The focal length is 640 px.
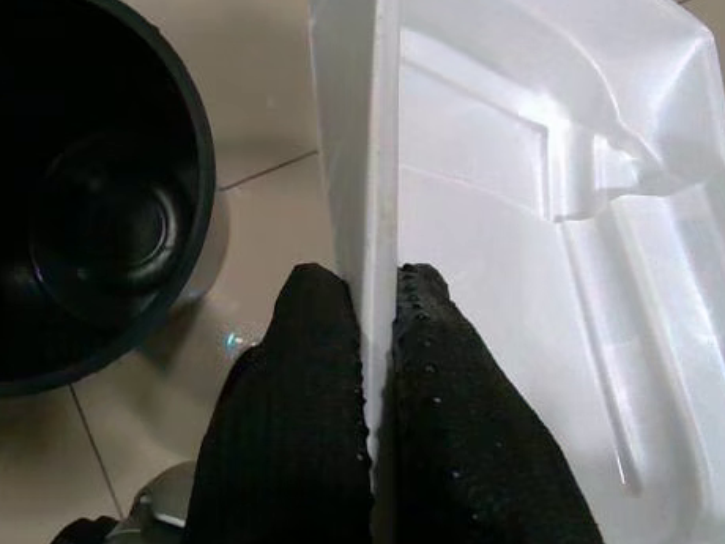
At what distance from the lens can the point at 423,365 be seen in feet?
0.226

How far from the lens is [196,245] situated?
386mm

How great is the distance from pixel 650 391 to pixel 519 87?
0.328ft

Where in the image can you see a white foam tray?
[553, 294]

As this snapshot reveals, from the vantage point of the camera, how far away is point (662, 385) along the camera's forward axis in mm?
185

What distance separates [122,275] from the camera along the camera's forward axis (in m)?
0.623

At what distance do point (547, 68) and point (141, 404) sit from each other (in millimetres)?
504

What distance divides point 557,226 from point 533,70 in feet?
0.170

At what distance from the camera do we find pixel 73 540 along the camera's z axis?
0.271 m

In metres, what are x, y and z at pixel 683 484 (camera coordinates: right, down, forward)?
(0.084, 0.056, 0.174)

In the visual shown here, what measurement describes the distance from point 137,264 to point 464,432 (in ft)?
1.993

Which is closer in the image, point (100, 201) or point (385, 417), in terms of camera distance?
point (385, 417)

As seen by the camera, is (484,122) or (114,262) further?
(114,262)

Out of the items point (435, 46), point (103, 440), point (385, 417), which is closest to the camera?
point (385, 417)

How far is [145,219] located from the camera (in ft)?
2.032

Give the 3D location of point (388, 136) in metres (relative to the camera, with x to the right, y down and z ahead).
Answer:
(0.004, -0.019, 0.086)

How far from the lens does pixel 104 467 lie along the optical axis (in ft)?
1.920

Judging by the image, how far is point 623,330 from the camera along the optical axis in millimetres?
189
